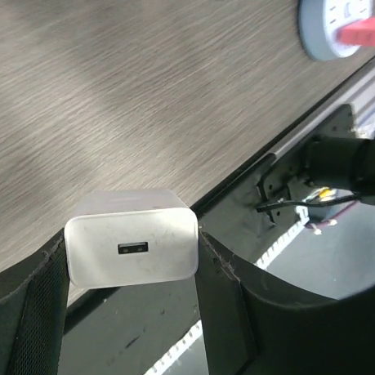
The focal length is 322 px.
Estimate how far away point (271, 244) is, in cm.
40.9
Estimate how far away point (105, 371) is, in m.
0.308
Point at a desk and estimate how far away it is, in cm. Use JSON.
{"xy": [86, 98], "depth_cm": 25.3}
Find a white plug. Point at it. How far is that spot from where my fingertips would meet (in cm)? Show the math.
Where the fingertips would meet: pixel (136, 237), depth ≈ 14.9 cm
White plug: pixel (130, 233), depth ≈ 12.8 cm
Forward = object depth − fingertip depth = 12.8 − 14.9 = -2.1 cm
Right of the fingertips ≈ -0.2 cm
Down from the fingertips ≈ -0.4 cm
Total distance = √(forward² + right² + down²) = √((-2.1)² + (-0.2)² + (-0.4)²) = 2.1 cm
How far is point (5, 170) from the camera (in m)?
0.231
